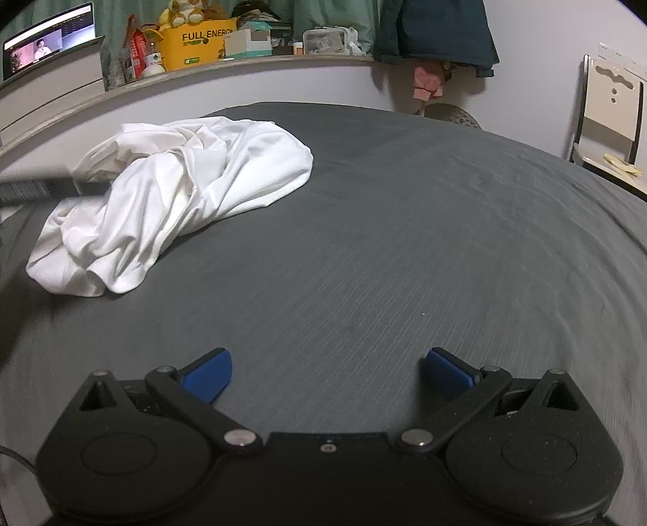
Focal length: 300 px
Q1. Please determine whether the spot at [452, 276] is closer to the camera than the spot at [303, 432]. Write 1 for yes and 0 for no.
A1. 0

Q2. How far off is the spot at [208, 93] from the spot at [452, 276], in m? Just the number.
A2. 0.849

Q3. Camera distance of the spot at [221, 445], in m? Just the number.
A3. 0.055

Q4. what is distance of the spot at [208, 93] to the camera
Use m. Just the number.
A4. 0.688

